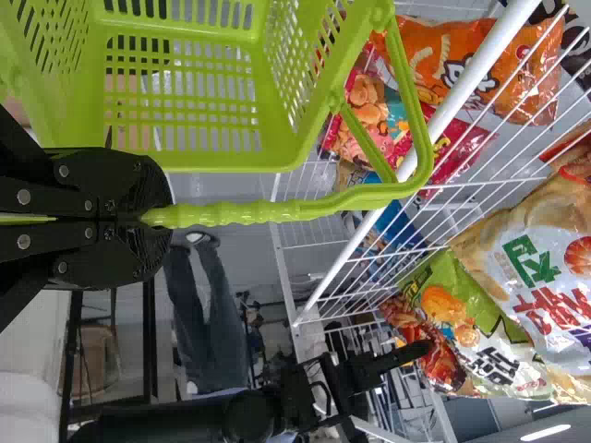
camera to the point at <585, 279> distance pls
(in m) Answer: approx. 0.332 meters
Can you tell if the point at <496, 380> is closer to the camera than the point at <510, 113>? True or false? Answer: false
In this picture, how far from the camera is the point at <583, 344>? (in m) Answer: approx. 0.360 meters
